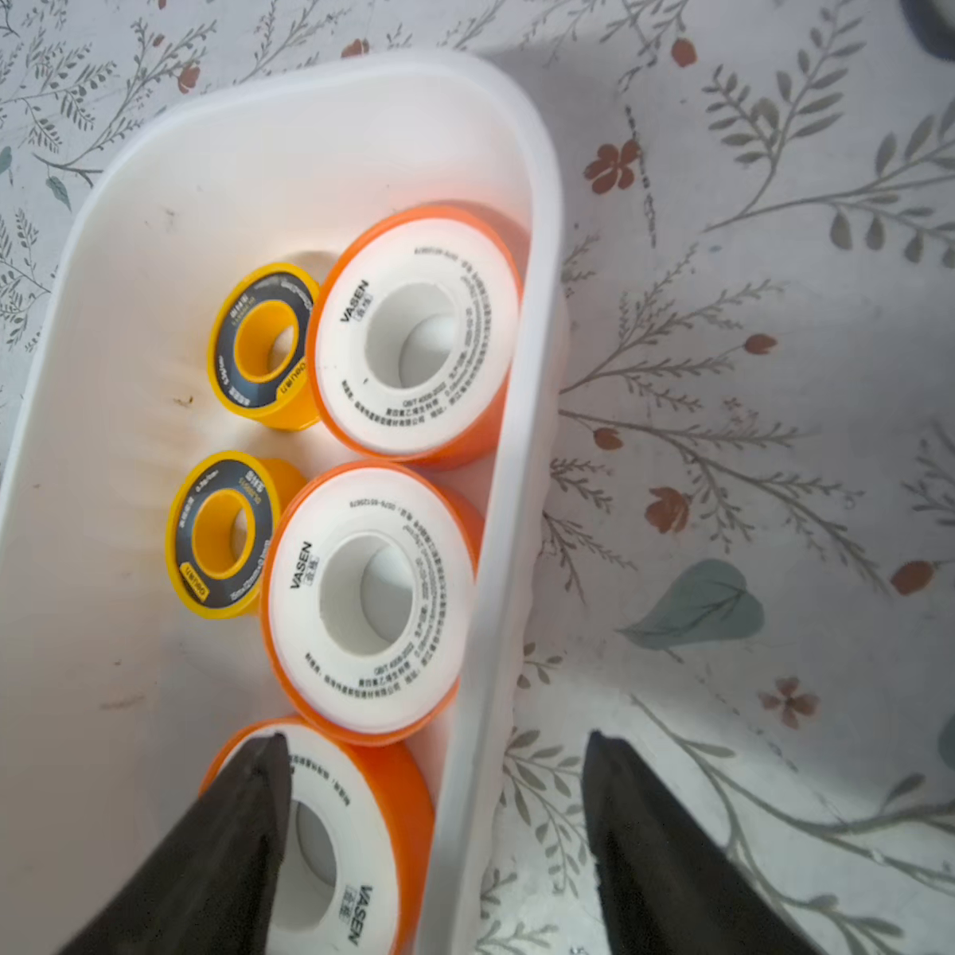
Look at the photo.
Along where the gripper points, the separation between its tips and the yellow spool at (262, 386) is 4.7 inches.
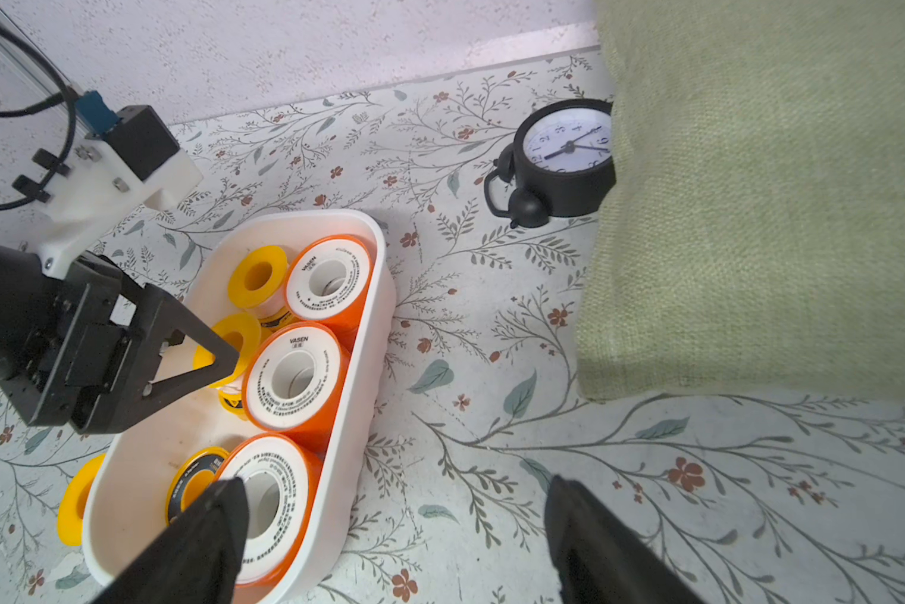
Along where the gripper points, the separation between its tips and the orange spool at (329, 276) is 8.6 inches.
